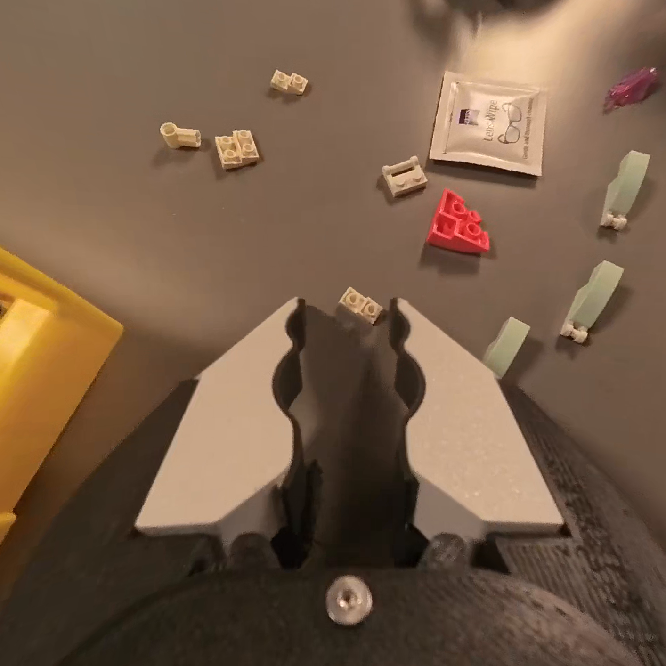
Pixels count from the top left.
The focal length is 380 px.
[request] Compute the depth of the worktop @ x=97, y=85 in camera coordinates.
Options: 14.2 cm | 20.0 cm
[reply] 20.0 cm
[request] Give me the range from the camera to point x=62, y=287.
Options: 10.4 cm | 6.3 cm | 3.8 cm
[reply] 10.4 cm
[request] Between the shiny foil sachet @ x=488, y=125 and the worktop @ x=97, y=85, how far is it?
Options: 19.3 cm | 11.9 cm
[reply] 19.3 cm
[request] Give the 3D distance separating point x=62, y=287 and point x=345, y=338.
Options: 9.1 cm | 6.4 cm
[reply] 9.1 cm
